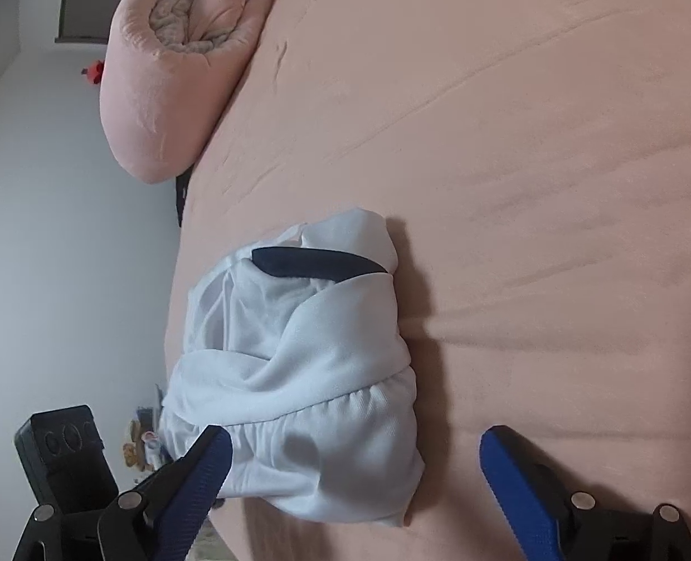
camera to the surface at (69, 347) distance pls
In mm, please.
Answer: 1559mm
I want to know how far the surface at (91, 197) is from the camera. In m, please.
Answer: 1.743m
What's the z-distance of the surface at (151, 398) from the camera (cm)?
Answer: 187.7cm
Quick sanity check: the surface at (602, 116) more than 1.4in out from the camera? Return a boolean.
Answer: True
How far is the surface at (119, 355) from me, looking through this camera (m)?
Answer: 1.785m
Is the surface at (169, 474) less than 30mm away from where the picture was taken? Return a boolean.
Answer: False
